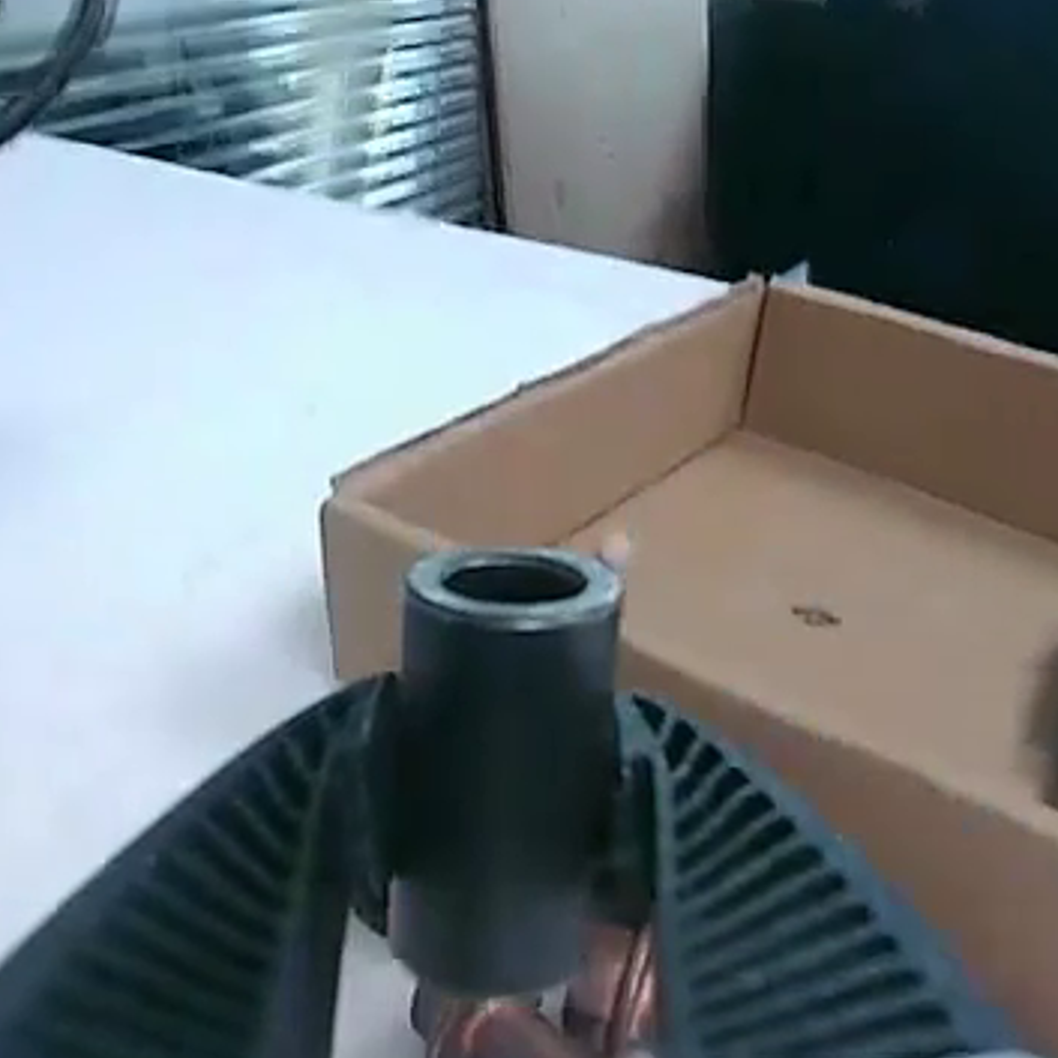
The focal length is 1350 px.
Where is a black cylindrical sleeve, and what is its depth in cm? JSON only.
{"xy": [514, 627], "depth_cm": 11.2}
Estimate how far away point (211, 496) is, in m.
0.362
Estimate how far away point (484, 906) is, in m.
0.121
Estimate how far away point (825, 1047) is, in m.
0.085
